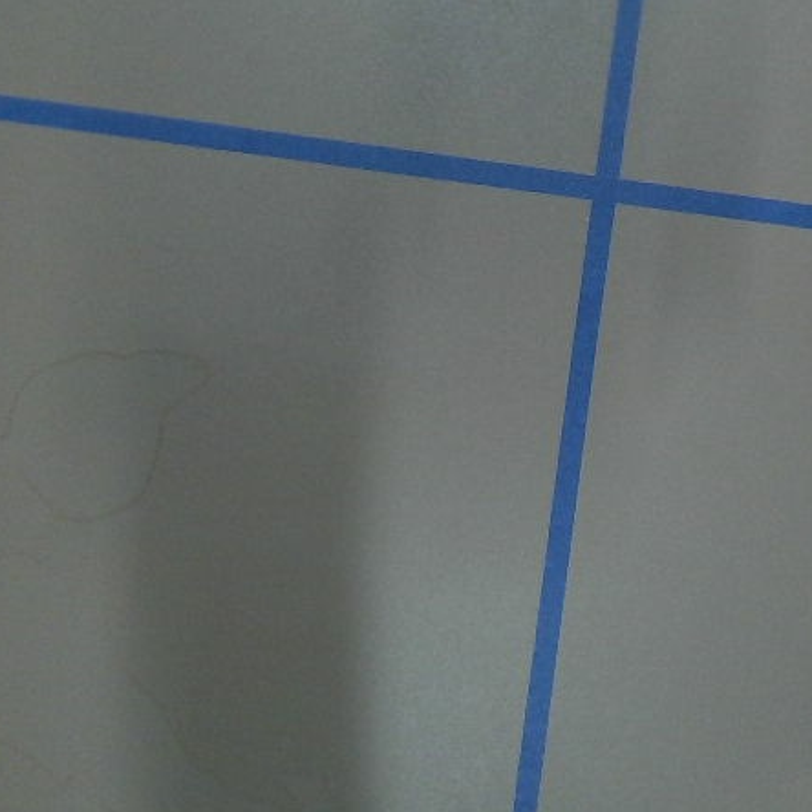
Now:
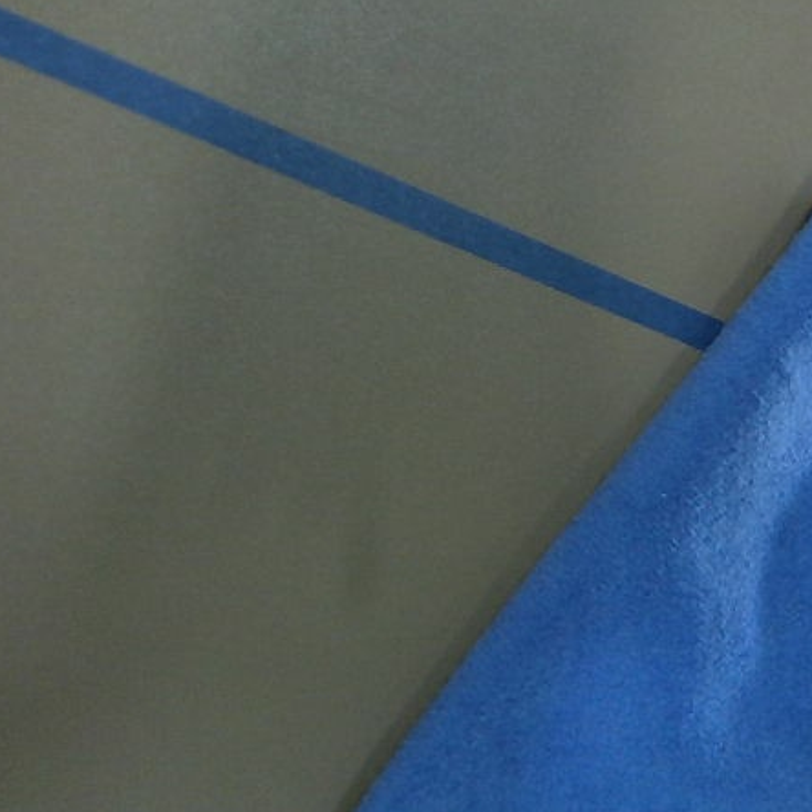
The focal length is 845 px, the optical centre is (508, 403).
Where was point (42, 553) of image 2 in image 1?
[753, 456]
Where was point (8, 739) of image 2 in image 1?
[756, 548]
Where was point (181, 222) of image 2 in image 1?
[782, 272]
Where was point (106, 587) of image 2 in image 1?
[785, 468]
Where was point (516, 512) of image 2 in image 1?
out of view
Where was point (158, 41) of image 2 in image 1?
[751, 177]
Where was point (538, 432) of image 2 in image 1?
out of view
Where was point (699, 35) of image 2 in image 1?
out of view
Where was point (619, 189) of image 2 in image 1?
out of view
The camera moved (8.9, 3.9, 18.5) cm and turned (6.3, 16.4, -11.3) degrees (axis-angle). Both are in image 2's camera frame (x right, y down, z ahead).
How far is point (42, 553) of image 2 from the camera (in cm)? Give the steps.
Match in image 1: (753, 456)
Lens distortion: small
Without the rotation = (753, 456) rotated by (-6.3, -16.4, 11.3) degrees = (484, 569)
Disparity in x = 484 - 42 = 442 px
Pixels from centre = 484 - 508 = -24 px
Depth = (focal length * move right - pixels from centre * move ahead) / disparity = (845 * 8.9 - (-24) * 18.5) / 442 = (7520.5 - (-444)) / 442 = 7964.5 / 442 = 18.0 cm
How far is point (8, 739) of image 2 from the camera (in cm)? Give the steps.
Match in image 1: (756, 548)
Lens distortion: small
Without the rotation = (756, 548) rotated by (-6.3, -16.4, 11.3) degrees = (470, 661)
Disparity in x = 470 - 8 = 462 px
Pixels from centre = 470 - 508 = -38 px
Depth = (focal length * move right - pixels from centre * move ahead) / disparity = (845 * 8.9 - (-38) * 18.5) / 462 = (7520.5 - (-703)) / 462 = 8223.5 / 462 = 17.8 cm
